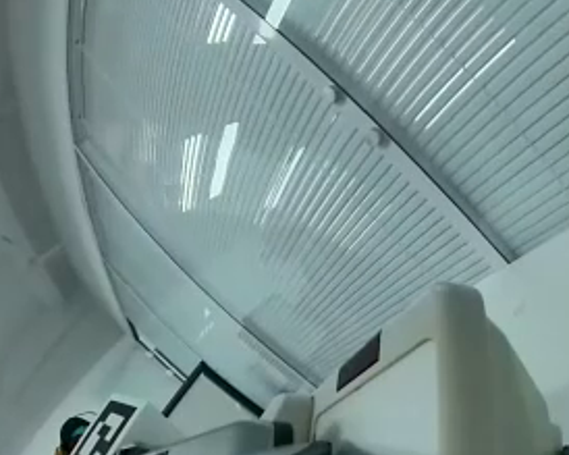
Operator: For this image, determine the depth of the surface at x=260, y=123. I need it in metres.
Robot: I'd say 0.738 m.
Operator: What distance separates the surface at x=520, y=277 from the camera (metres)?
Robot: It's about 0.385 m away.
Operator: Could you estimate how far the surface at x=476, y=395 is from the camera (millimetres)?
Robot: Depth: 56 mm.
